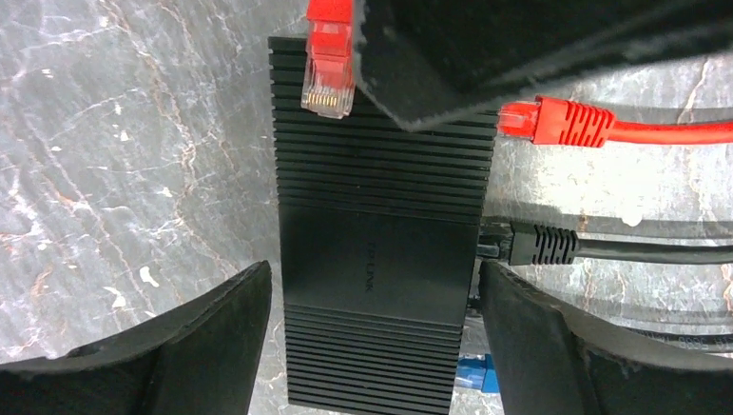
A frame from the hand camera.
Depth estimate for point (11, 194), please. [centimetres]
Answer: The camera is 18.6 cm from point (11, 194).
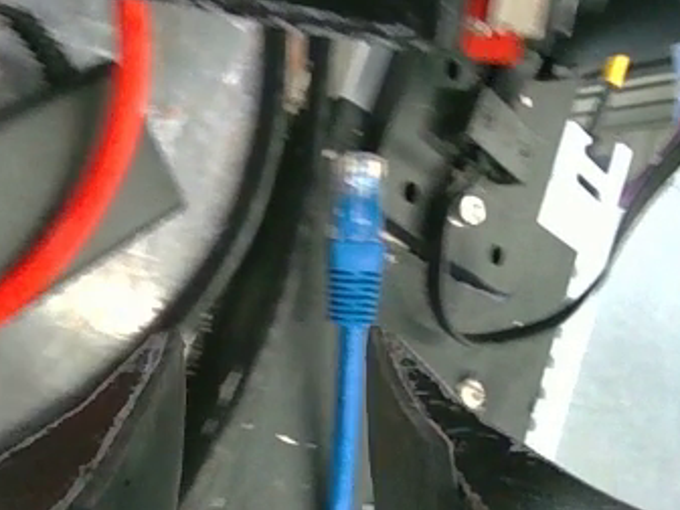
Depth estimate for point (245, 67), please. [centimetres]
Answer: The camera is 22.1 cm from point (245, 67).
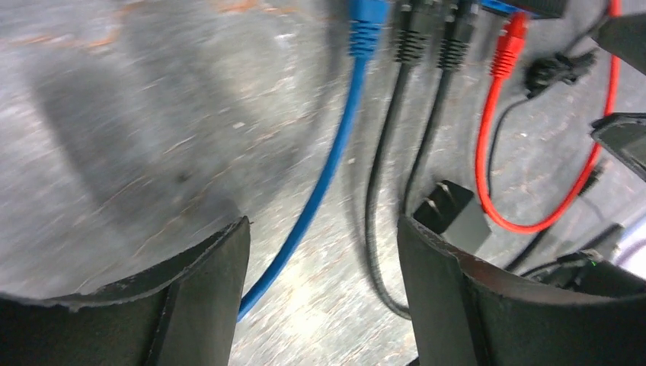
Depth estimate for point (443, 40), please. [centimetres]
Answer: The camera is 16.3 cm from point (443, 40).
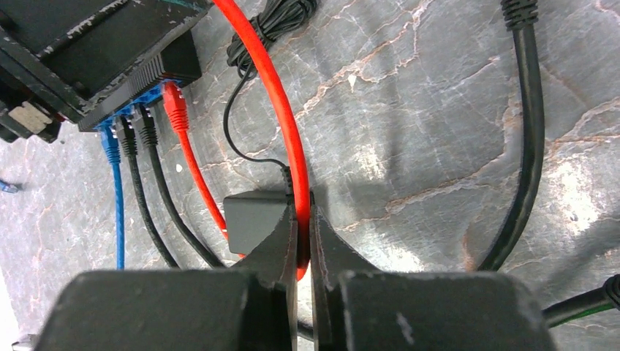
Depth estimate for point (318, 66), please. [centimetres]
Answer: The camera is 16.8 cm from point (318, 66).
